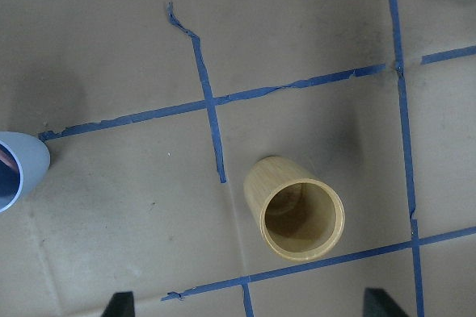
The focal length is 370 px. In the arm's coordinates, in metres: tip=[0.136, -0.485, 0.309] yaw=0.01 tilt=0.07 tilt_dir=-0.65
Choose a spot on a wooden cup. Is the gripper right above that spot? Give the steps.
Wooden cup: at (296, 211)
Where the gripper would land: (216, 177)
Error right in the picture ≈ 0.096 m
Error up in the picture ≈ -0.040 m
Picture right, in the arm's axes = (cos(yaw), sin(yaw)) = (cos(0.01), sin(0.01)) = (1.000, 0.010)
Picture up, in the arm's axes = (-sin(yaw), cos(yaw)) = (-0.010, 1.000)
Move = error right * picture right + error up * picture up = 0.096 * (1.000, 0.010) + (-0.040) * (-0.010, 1.000) = (0.096, -0.039) m
Target = tip + move = (0.136, -0.485) + (0.096, -0.039) = (0.232, -0.524) m
Length of the move = sqrt(0.096^2 + (-0.039)^2) = 0.104 m
Lined up (within 0.02 m)? 0.104 >= 0.02, so no
